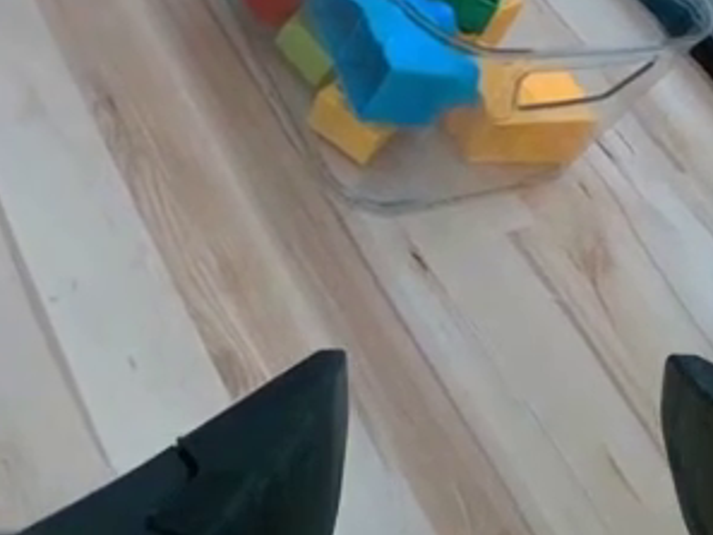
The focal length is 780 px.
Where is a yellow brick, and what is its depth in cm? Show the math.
Location: (356, 137)
Endpoints: (315, 99), (377, 148)
Size in pixels = sqrt((377 - 315)^2 + (148 - 99)^2) = 79 px
Actual size ≈ 3.5 cm
Distance = focal length * actual size / size in pixels = 780 * 3.5 / 79 = 34.6 cm
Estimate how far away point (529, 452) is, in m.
0.308
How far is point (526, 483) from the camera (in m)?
0.299
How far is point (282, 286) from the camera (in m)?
0.305
